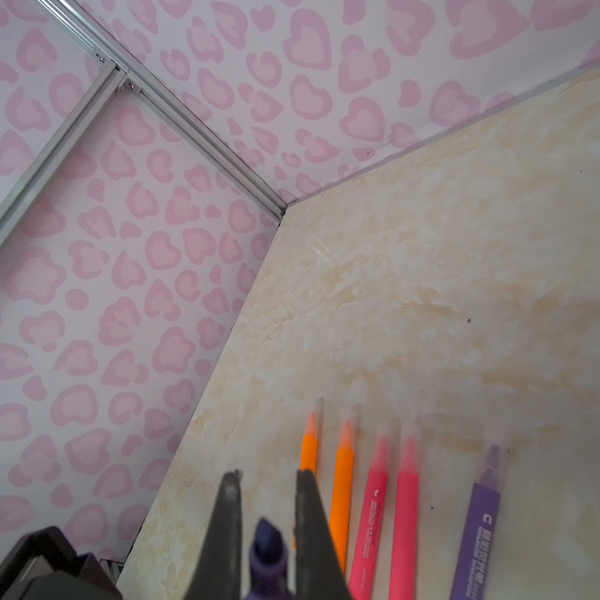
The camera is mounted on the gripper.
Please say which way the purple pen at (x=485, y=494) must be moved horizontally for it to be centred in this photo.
left

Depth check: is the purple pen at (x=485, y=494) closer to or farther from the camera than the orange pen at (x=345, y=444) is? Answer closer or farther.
closer

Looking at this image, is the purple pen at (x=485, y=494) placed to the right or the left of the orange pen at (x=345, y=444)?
right

